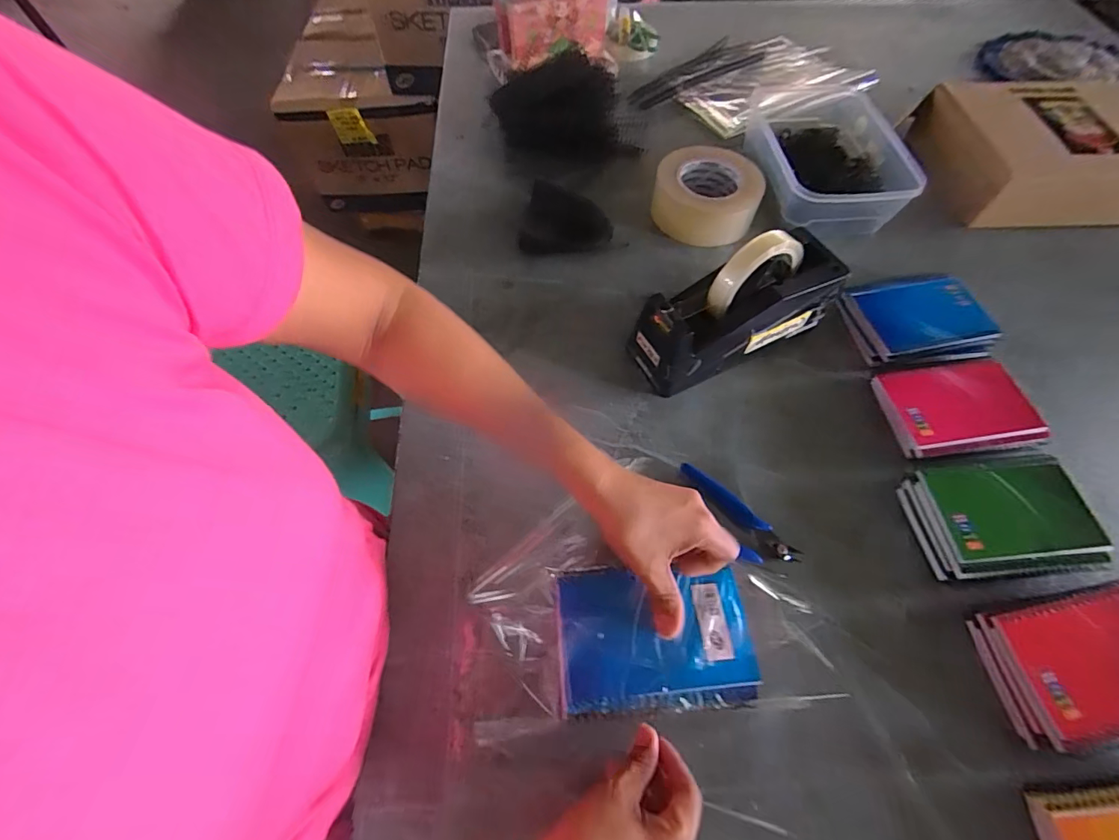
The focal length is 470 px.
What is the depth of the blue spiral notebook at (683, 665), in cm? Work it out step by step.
Edges: (557, 644), (754, 646)
Physical span ≈ 13.7 cm
Span in pixels = √((754 − 557)² + (646 − 644)²) = 197 px
Depth = focal length × physical span ÷ span in pixels = 470 × 13.7 ÷ 197 = 32.7 cm
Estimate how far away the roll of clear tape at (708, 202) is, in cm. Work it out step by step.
Edges: (652, 195), (764, 194)
Physical span ≈ 14.4 cm
Span in pixels = √((764 − 652)² + (195 − 194)²) = 112 px
Depth = focal length × physical span ÷ span in pixels = 470 × 14.4 ÷ 112 = 60.4 cm
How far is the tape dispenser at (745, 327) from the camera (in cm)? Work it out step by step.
Edges: (633, 360), (838, 257)
Physical span ≈ 22.7 cm
Span in pixels = √((838 − 633)² + (360 − 257)²) = 229 px
Depth = focal length × physical span ÷ span in pixels = 470 × 22.7 ÷ 229 = 46.6 cm
